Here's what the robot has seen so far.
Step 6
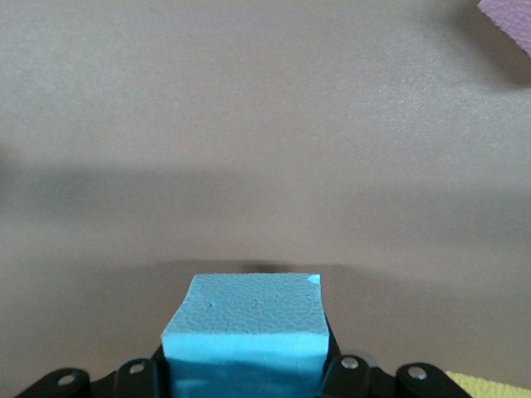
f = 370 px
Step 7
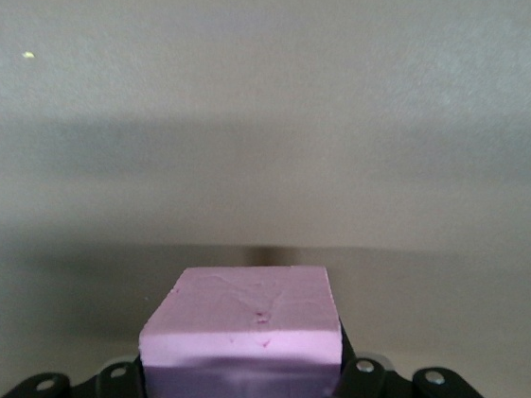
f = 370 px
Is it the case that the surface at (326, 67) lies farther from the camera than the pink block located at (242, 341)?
Yes

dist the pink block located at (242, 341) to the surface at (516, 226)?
165 millimetres

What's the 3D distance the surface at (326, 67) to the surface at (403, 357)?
172 millimetres

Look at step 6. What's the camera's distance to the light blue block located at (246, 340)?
119 millimetres

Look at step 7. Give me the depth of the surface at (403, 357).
215 millimetres

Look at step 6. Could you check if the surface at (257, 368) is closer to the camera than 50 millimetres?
No

